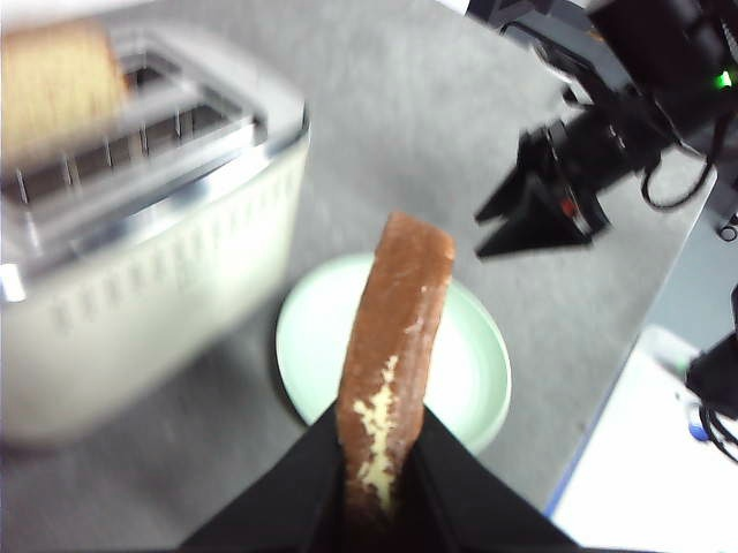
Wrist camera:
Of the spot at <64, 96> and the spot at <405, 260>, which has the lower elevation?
spot at <64, 96>
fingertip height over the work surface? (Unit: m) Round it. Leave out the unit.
0.27
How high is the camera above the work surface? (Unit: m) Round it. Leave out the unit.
0.38
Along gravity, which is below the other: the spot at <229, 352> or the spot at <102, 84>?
spot at <229, 352>
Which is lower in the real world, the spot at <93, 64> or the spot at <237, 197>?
spot at <237, 197>
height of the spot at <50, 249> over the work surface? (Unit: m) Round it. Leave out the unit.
0.18
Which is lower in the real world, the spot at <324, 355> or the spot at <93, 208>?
spot at <324, 355>
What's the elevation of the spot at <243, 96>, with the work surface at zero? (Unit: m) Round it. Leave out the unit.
0.18
